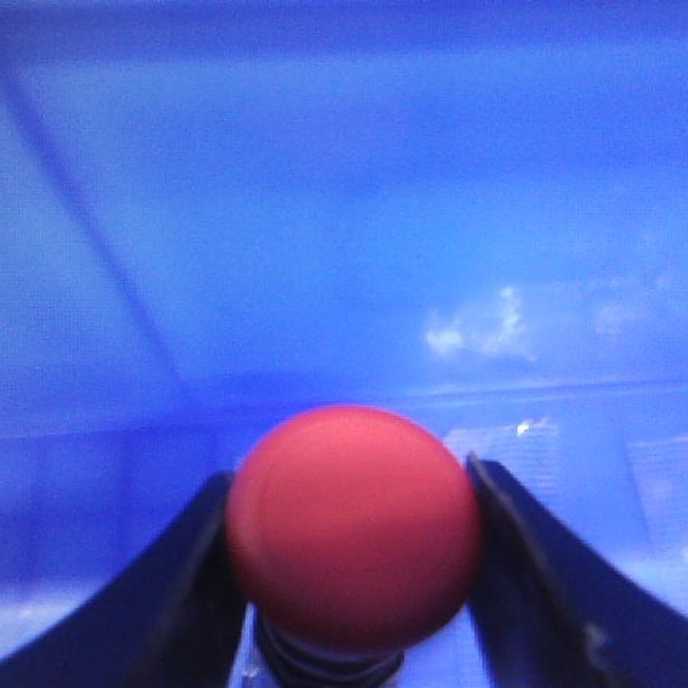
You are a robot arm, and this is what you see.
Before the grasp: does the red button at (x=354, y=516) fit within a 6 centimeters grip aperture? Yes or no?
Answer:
Yes
